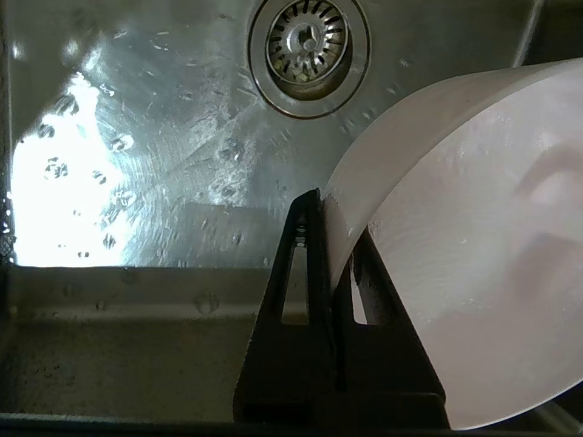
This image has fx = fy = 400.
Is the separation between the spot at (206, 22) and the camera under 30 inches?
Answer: Yes.
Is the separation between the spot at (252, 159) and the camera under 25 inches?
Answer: Yes.
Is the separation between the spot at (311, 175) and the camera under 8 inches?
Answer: No.
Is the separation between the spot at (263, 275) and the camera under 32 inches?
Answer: Yes.
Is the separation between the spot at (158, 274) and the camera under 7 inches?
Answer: No.
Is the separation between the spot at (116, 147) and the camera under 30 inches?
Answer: Yes.
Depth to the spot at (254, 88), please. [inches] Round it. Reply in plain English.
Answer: From the lens, the spot at (254, 88) is about 14 inches away.
